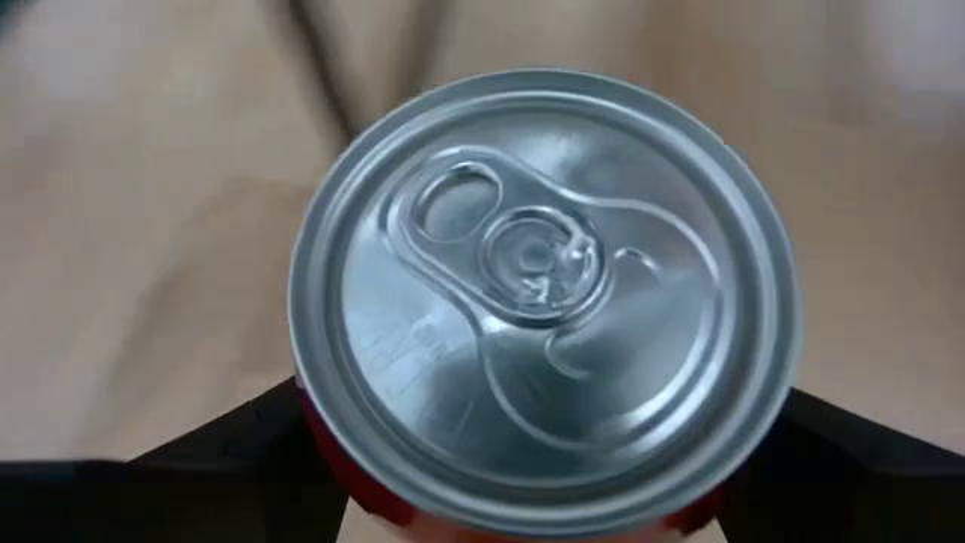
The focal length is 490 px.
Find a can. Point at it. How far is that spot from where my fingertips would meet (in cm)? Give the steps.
Where the fingertips would meet: at (526, 356), depth ≈ 10.9 cm
Can: at (545, 293), depth ≈ 7.0 cm
Forward = object depth - fingertip depth = 7.0 - 10.9 = -3.9 cm
Right of the fingertips ≈ -0.1 cm
Down from the fingertips ≈ -1.6 cm
Straight-line distance = √(forward² + right² + down²) = √((-3.9)² + (-0.1)² + (-1.6)²) = 4.2 cm
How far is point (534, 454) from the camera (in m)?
0.063
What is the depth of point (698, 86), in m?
0.211
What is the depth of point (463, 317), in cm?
7.0
